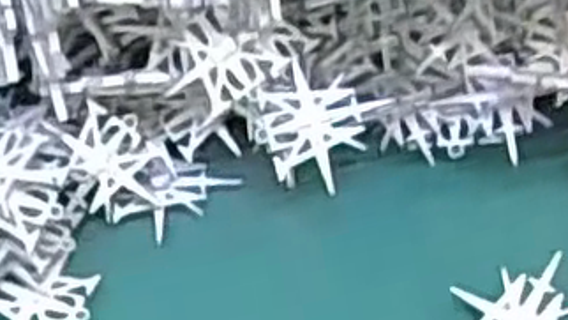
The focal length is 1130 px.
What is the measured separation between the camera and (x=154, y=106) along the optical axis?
356mm

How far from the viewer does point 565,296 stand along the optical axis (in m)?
0.33

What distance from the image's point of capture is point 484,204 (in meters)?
0.35

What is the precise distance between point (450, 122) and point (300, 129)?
5.1 centimetres

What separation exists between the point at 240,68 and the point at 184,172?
4.0 cm

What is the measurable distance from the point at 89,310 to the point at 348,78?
106 millimetres

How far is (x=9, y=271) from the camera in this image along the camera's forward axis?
32.6 centimetres

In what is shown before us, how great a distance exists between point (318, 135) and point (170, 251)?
0.186ft

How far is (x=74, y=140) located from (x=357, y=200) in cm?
8.8

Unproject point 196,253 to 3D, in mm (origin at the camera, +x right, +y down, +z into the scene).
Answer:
(-26, 28, 340)

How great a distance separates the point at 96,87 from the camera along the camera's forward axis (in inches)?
13.16

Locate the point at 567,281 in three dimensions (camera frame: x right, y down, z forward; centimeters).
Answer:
(8.2, 3.6, 33.6)

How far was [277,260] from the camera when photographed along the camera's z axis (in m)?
0.34

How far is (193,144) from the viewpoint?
0.35m

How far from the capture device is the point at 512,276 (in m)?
0.33

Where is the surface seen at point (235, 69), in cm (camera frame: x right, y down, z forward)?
(-1.4, -2.7, 33.4)

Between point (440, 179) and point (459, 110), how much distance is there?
0.89 inches

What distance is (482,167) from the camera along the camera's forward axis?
356mm
